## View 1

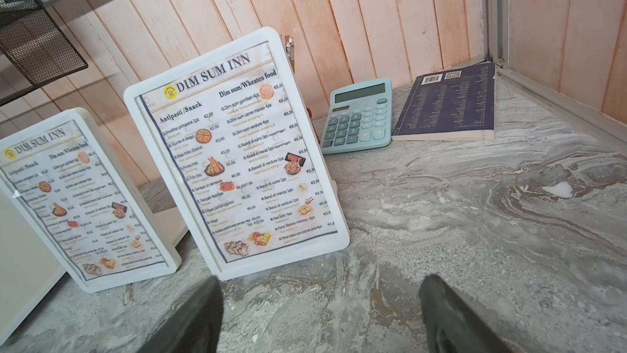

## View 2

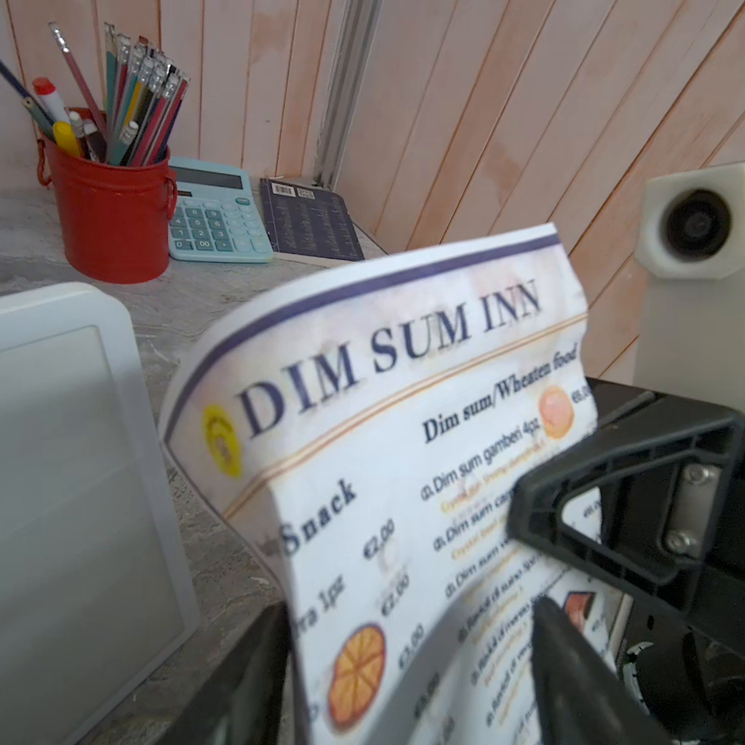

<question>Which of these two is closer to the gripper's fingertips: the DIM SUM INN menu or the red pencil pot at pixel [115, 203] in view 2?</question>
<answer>the DIM SUM INN menu</answer>
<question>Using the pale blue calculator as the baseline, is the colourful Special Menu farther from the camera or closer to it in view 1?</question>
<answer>closer</answer>
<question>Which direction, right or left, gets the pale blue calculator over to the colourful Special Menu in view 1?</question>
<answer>left</answer>
